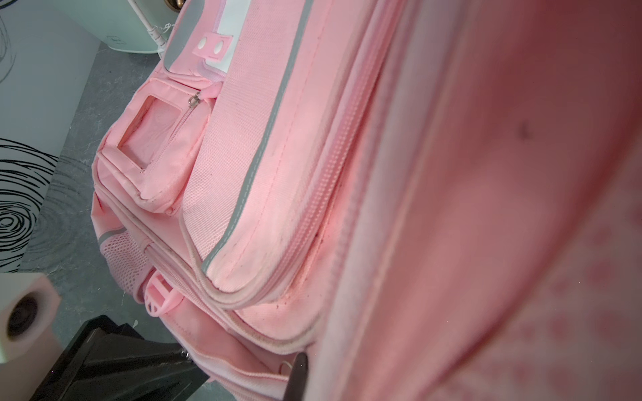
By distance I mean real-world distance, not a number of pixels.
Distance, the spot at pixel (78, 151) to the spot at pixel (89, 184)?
9 centimeters.
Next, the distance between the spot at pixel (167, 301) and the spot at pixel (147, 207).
8 centimeters.
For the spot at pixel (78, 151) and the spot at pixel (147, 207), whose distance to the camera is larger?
The spot at pixel (78, 151).
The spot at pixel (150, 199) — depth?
18 centimeters.
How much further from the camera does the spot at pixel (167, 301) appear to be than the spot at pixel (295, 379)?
8 centimeters.
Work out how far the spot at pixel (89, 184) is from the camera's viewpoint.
38 centimeters.
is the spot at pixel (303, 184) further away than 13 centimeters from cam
No.
